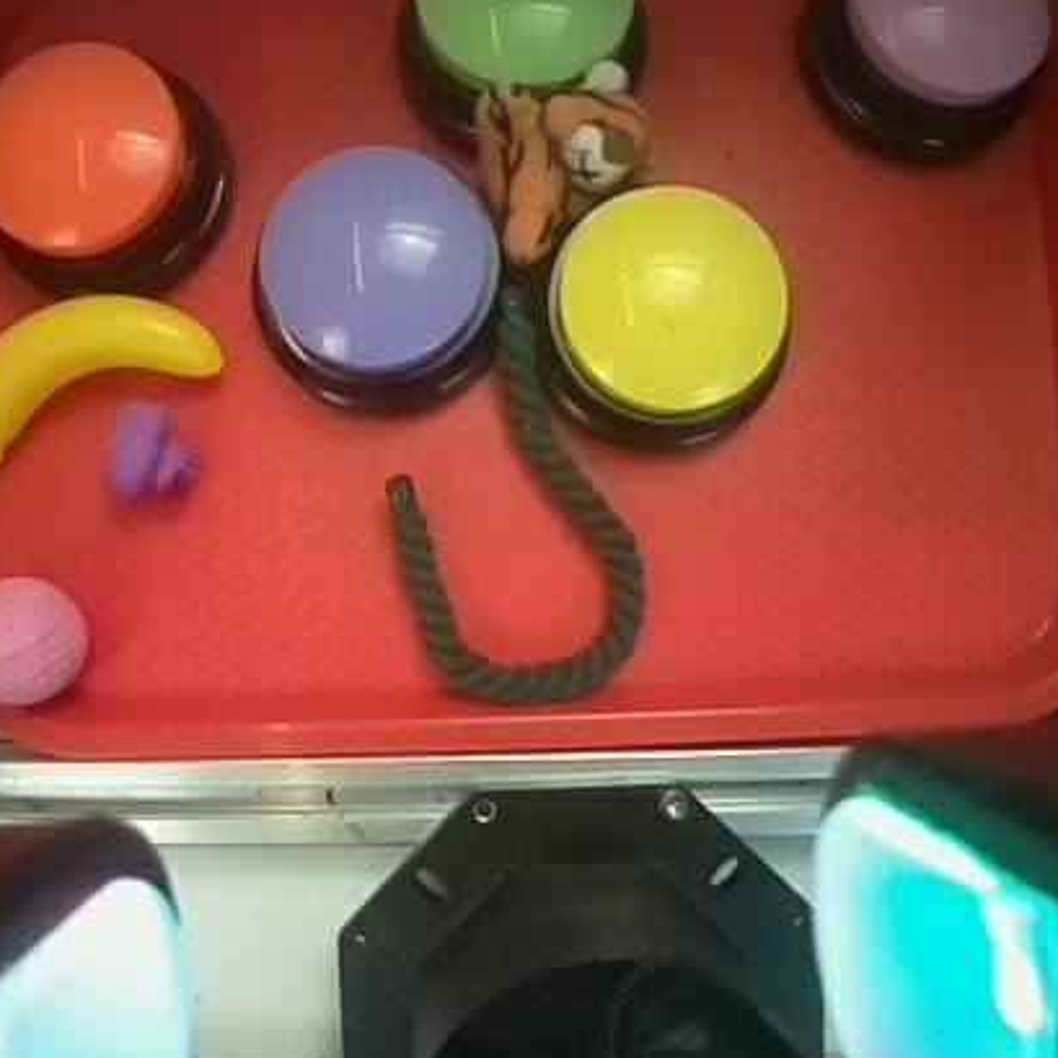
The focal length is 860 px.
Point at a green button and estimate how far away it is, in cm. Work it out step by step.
Position in the image: (518, 9)
Edge pixels: (417, 10), (632, 10)
Size in pixels = 632 - 417 = 215 px
Real size ≈ 6.7 cm
Distance from the camera = focal length · real size / size in pixels = 860 · 6.7 / 215 = 26.8 cm
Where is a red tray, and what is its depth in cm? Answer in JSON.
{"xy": [904, 547], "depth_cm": 29.2}
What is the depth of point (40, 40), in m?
0.293
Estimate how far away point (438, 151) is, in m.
0.293
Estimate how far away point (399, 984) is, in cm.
26.2
